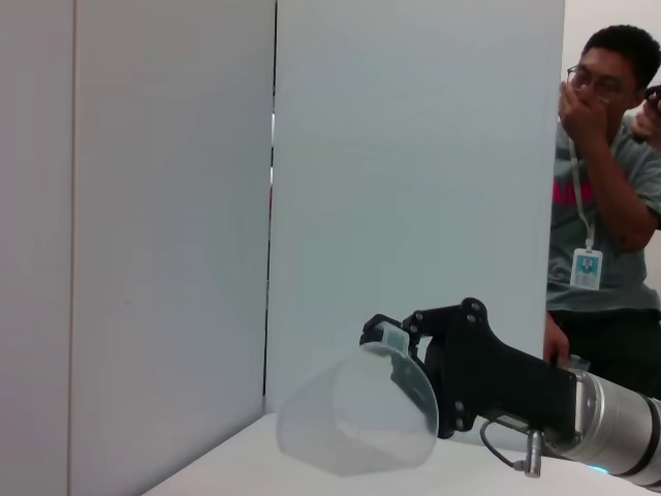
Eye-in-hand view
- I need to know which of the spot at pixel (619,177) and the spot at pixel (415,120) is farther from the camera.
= spot at pixel (619,177)
